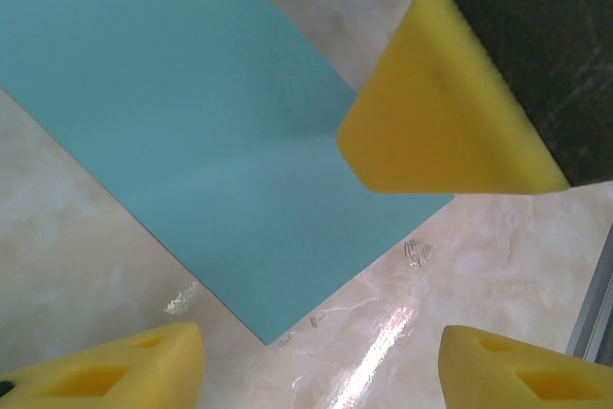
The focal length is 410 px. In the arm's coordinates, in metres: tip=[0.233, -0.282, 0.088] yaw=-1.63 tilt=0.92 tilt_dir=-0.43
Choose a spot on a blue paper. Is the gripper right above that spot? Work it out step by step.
Blue paper: pixel (145, 54)
Where the gripper would land: (238, 350)
Gap right in the picture: about -0.053 m
Gap up in the picture: about 0.123 m
Picture right, in the arm's axes = (cos(yaw), sin(yaw)) = (cos(-1.63), sin(-1.63)) = (-0.059, -0.998)
Picture up, in the arm's axes = (-sin(yaw), cos(yaw)) = (0.998, -0.059)
Move = gap right * picture right + gap up * picture up = -0.053 * (-0.059, -0.998) + 0.123 * (0.998, -0.059) = (0.126, 0.046) m
New position = tip + move = (0.233, -0.282) + (0.126, 0.046) = (0.359, -0.236) m
Length of the move = sqrt(0.126^2 + 0.046^2) = 0.134 m
Lined up (within 0.02 m)? 0.134 >= 0.02, so no
